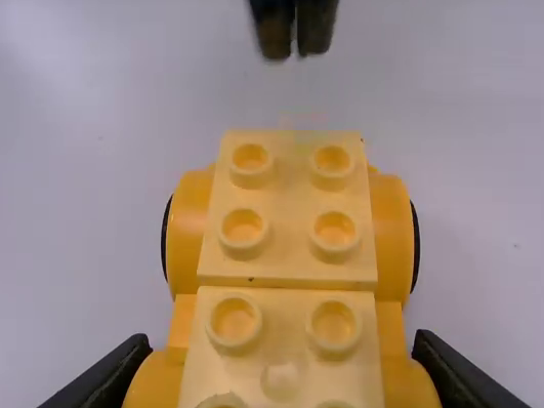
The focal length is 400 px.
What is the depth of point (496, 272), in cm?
11.5
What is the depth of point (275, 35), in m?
0.053
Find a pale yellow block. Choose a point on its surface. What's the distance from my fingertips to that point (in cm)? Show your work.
Where the fingertips would meet: at (282, 356), depth ≈ 9.5 cm
Pale yellow block: at (289, 221), depth ≈ 7.6 cm
Forward = object depth − fingertip depth = 7.6 − 9.5 = -1.9 cm
Right of the fingertips ≈ 0.1 cm
Down from the fingertips ≈ -3.2 cm
Total distance = √(forward² + right² + down²) = √((-1.9)² + 0.1² + (-3.2)²) = 3.7 cm
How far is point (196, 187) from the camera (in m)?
0.093
